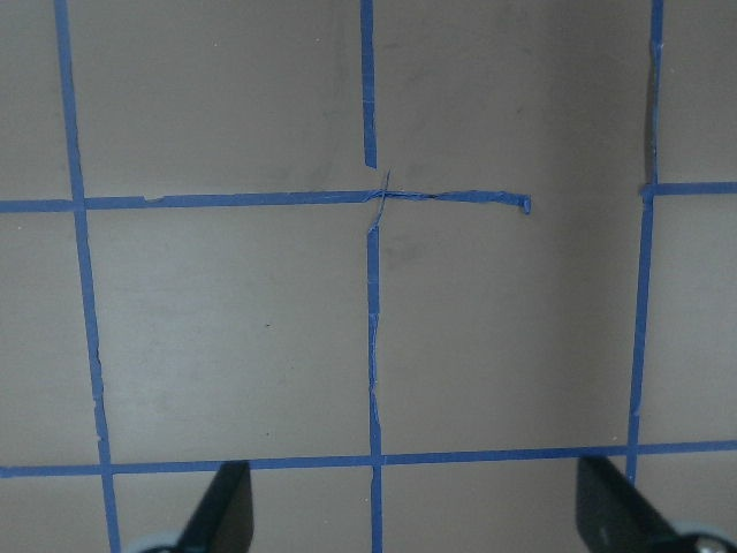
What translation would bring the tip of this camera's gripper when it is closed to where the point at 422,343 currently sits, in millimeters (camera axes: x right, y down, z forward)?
(34, 0, 315)

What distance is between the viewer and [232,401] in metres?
0.479

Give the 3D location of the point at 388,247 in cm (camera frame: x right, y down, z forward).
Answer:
(1.6, -2.7, 46.1)

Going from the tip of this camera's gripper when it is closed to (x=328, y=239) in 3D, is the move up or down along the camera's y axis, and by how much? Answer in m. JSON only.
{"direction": "up", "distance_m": 0.092}

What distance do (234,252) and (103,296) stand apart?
0.120m

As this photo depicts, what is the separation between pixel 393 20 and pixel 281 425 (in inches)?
14.16

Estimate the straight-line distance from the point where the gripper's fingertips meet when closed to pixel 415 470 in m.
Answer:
0.356

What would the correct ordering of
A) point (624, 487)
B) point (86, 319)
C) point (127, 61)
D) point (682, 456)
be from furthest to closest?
point (682, 456) > point (86, 319) > point (127, 61) > point (624, 487)

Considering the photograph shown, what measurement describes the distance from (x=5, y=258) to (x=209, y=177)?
0.617 ft

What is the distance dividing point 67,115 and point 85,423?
266 mm

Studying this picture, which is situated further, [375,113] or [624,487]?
[375,113]

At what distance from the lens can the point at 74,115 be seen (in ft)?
1.429

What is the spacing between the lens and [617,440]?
496 millimetres

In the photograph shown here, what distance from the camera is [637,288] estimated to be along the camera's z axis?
0.473 m

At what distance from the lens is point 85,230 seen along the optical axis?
1.478 feet

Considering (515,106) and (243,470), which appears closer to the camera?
(243,470)

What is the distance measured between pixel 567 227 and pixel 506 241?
0.054 metres

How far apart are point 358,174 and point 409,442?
0.246 metres

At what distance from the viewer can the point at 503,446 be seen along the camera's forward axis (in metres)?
0.493

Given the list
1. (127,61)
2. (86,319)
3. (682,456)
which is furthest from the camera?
(682,456)

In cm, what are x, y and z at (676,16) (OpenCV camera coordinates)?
(25.2, -21.5, 43.7)

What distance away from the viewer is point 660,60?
1.451ft

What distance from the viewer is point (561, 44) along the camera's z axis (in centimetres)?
43.8

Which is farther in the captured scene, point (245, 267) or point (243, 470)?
point (245, 267)

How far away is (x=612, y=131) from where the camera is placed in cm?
45.1

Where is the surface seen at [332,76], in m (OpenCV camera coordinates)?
(-0.031, -0.165, 0.437)

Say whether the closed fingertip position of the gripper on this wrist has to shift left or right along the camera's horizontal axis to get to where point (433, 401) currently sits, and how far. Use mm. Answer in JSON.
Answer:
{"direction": "right", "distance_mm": 45}
